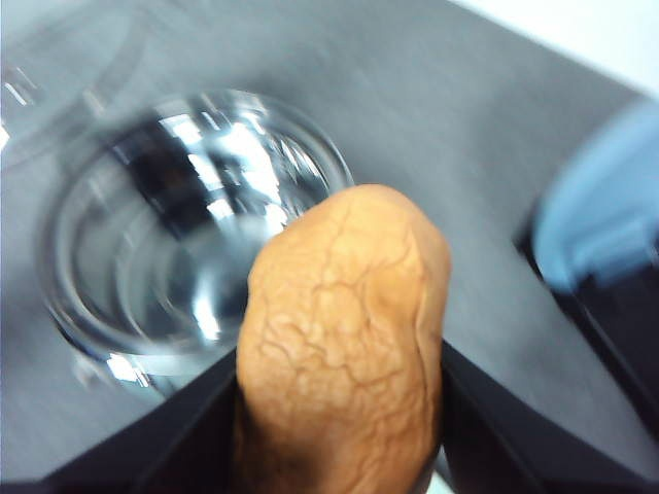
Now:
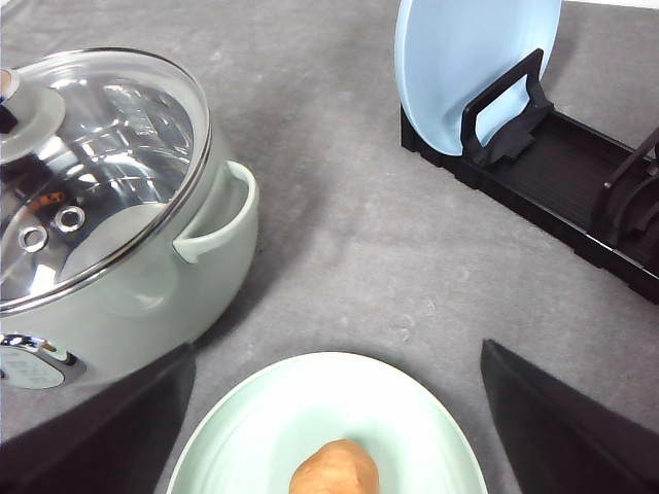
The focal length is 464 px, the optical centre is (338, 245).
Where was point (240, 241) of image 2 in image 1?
hidden
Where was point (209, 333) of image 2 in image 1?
hidden
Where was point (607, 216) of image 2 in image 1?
out of view
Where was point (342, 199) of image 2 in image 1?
hidden
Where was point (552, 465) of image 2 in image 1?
on the gripper
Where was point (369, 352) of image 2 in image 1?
hidden
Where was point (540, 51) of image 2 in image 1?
out of view
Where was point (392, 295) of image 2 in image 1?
hidden
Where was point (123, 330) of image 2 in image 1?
hidden
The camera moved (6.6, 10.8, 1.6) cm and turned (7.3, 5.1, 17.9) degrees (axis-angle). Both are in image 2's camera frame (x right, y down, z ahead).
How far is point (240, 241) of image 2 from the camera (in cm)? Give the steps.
Same point in image 1: hidden, so can't triangulate
Depth by eye ≈ 34.7 cm
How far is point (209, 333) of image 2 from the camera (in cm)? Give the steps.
Same point in image 1: hidden, so can't triangulate
Depth by eye ≈ 38.5 cm
